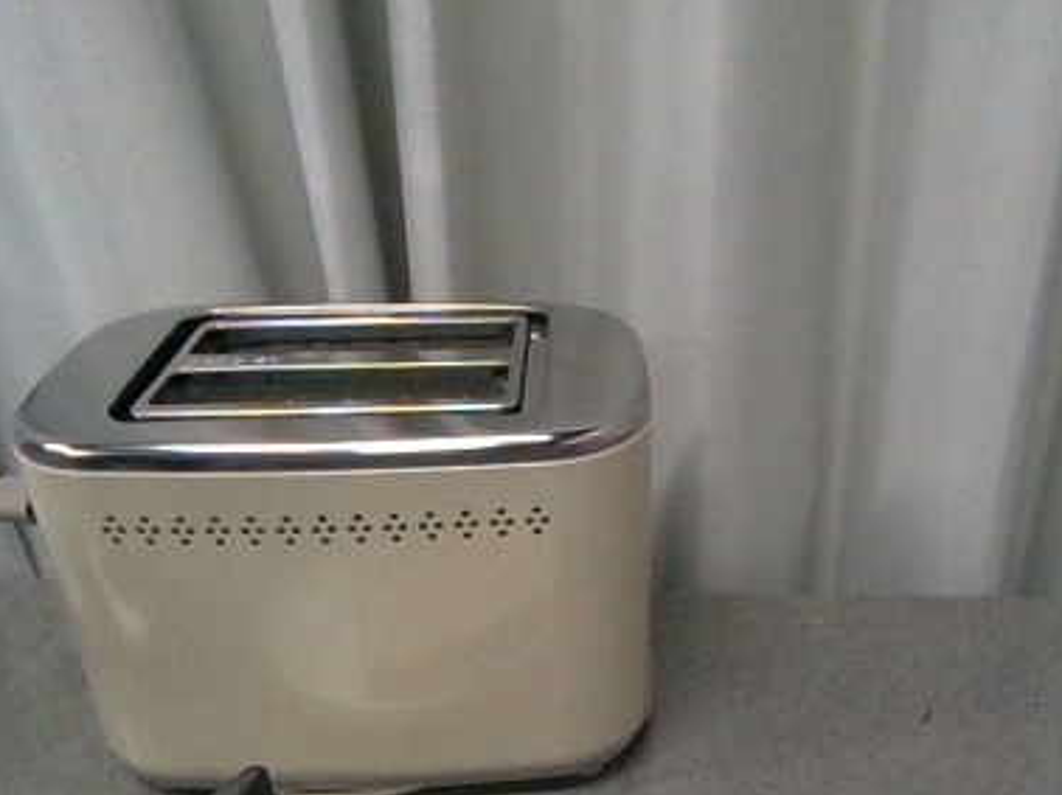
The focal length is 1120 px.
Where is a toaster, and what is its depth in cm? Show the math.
Location: (349, 532)
Edges: (49, 550), (650, 550)
Size in pixels = 650 - 49 = 601 px
Actual size ~ 23.6 cm
Distance from the camera = focal length * actual size / size in pixels = 1120 * 23.6 / 601 = 44.0 cm
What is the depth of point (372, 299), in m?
0.588
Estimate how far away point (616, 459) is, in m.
0.426
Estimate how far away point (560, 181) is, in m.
0.597
